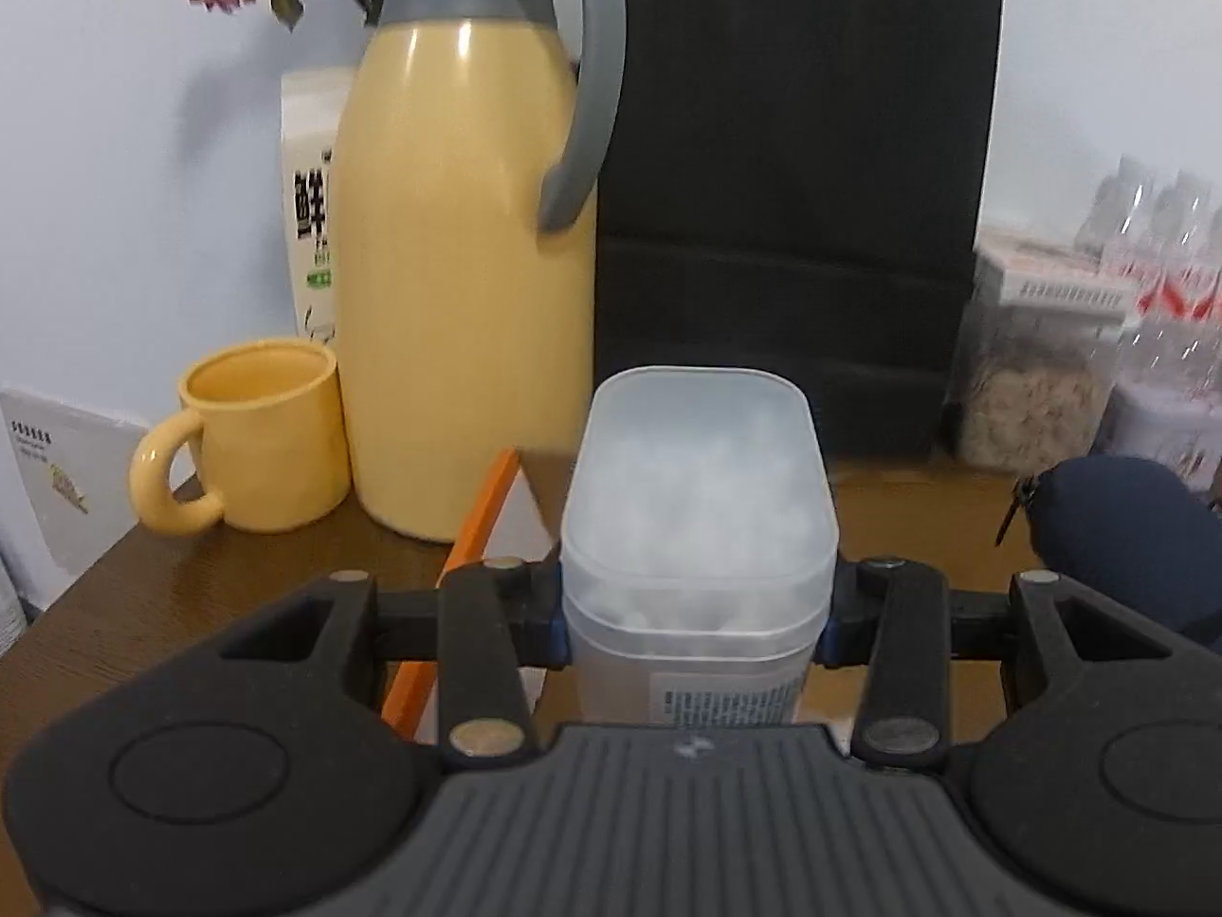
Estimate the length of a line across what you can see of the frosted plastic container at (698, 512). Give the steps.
True span ~ 4.1 cm
Opposite edges: (562, 547), (836, 547)
Span in pixels = 836 - 562 = 274 px
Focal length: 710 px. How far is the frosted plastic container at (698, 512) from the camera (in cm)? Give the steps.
Distance = focal length * true span / span in pixels = 710 * 4.1 / 274 = 10.6 cm
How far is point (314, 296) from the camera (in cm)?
38.7
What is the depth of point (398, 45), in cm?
27.6
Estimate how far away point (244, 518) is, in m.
0.315
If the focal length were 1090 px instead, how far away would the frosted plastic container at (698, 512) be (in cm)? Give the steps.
Distance = focal length * true span / span in pixels = 1090 * 4.1 / 274 = 16.3 cm
